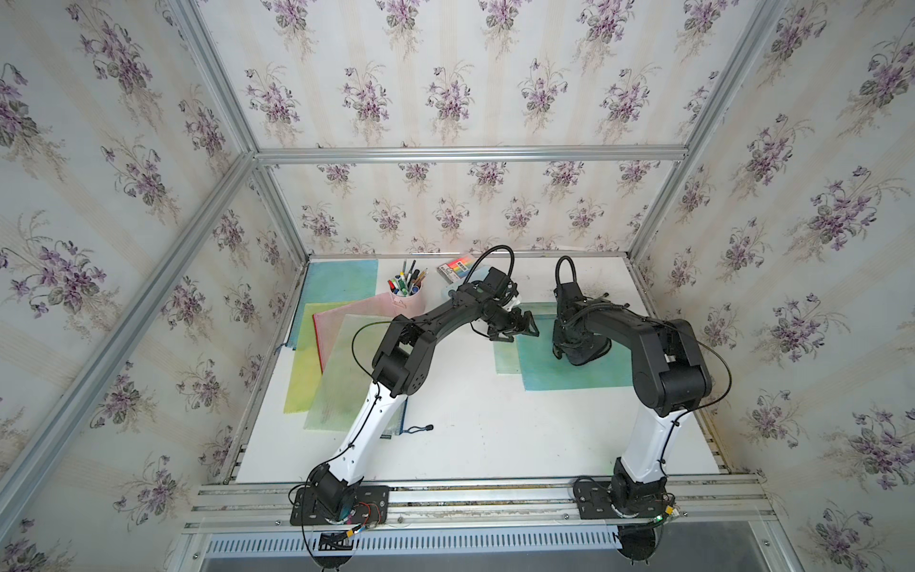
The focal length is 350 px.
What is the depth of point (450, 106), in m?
0.910
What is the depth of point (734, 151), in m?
0.844
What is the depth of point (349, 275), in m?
1.181
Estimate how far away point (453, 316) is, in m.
0.707
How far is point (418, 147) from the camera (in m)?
0.988
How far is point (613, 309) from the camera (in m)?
0.679
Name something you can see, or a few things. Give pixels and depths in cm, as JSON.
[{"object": "yellow mesh document bag", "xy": [305, 374], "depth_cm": 94.1}, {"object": "blue mesh document bag", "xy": [324, 282], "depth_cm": 116.0}, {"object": "aluminium mounting rail", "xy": [719, 504], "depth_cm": 76.2}]
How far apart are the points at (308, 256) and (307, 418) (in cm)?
61.4
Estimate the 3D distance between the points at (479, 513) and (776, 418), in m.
0.668
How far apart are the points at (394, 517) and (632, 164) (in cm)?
111.2
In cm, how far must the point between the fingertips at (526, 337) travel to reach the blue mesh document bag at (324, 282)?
68.1
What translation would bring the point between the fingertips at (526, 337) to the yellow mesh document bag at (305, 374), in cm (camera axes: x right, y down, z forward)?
-60.4, 9.5, -3.9
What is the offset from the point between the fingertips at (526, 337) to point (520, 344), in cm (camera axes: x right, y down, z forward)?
-1.1, 2.5, 3.0
